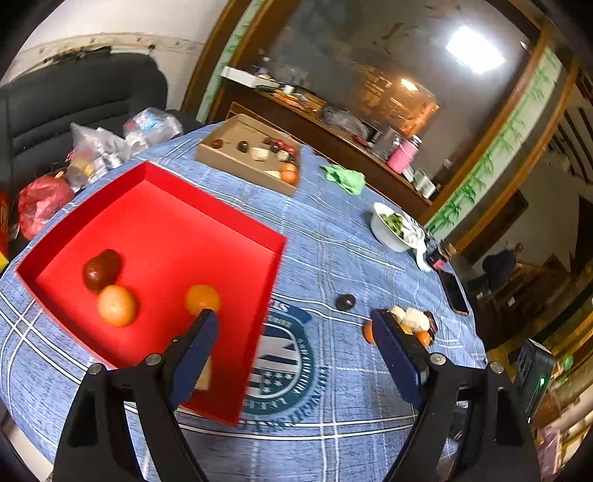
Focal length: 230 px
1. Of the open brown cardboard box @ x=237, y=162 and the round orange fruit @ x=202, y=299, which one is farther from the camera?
The farther one is the open brown cardboard box.
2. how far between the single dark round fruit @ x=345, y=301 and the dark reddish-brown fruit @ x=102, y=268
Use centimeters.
They're about 28.9 cm apart.
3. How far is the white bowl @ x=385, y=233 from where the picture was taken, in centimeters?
Its depth is about 49.0 cm.
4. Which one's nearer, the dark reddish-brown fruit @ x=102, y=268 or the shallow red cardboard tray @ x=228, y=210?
The nearer one is the dark reddish-brown fruit.
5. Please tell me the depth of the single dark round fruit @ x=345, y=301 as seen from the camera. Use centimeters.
Looks like 30.0 cm.
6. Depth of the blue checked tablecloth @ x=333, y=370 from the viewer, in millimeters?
Its depth is about 234 mm.
